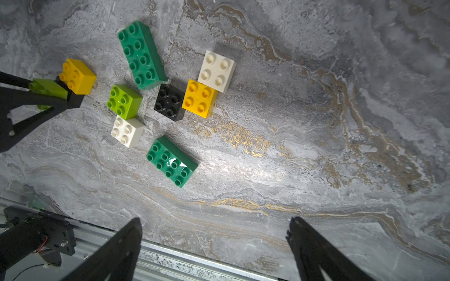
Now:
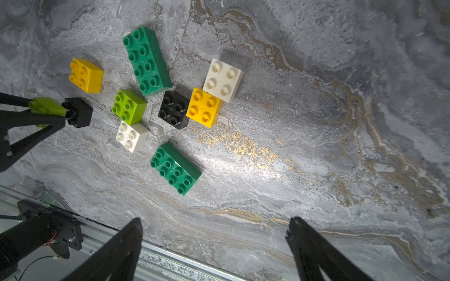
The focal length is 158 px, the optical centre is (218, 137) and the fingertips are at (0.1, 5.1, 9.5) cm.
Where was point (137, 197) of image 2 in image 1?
[133, 195]
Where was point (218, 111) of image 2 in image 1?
[213, 102]
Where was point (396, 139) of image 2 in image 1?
[377, 121]
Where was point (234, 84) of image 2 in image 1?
[228, 75]
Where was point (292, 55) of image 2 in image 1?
[281, 47]
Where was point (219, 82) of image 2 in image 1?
[213, 73]
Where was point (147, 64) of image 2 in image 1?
[143, 58]
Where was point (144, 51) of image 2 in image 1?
[139, 45]
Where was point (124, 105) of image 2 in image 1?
[119, 100]
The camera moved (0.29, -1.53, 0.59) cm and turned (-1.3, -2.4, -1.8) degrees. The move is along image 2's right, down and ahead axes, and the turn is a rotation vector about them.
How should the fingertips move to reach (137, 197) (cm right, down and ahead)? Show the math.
Same point in image 1: (133, 195)
Lens distortion: small
Without the rotation = (133, 195) rotated by (1.3, 2.4, 1.8) degrees = (140, 187)
Disparity in y = 187 - 197 = -10 px
Pixels from centre = 187 - 137 = 50 px
Depth = (focal length · move down - pixels from centre · move ahead) / disparity = (158 · (-1.53) - 50 · 0.59) / (-10) = (-241.74 - 29.5) / (-10) = -271.24 / (-10) = 27.1 cm
Right of the camera ≈ -13.9 cm
Down from the camera ≈ 9.8 cm
From the fingertips = (right, down, depth) - fingertips = (-13.9, 9.8, 27.1) - (0.1, 5.1, 9.5) = (-14.0, 4.7, 17.6) cm
Would the fingertips close on that exact spot? no
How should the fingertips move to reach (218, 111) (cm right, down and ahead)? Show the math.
Same point in image 1: (213, 102)
Lens distortion: small
Without the rotation = (213, 102) rotated by (1.3, 2.4, 1.8) degrees = (221, 98)
Disparity in y = 98 - 111 = -13 px
Pixels from centre = 98 - 137 = -39 px
Depth = (focal length · move down - pixels from centre · move ahead) / disparity = (158 · (-1.53) - (-39) · 0.59) / (-13) = (-241.74 - (-23.01)) / (-13) = -218.73 / (-13) = 16.8 cm
Right of the camera ≈ 0.0 cm
Down from the camera ≈ -2.6 cm
From the fingertips = (right, down, depth) - fingertips = (0.0, -2.6, 16.8) - (0.1, 5.1, 9.5) = (-0.1, -7.7, 7.3) cm
Would the fingertips close on that exact spot? no
